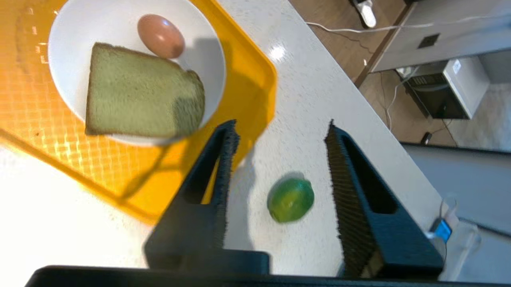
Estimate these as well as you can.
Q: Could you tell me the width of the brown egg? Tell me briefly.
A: roughly 4.0 centimeters
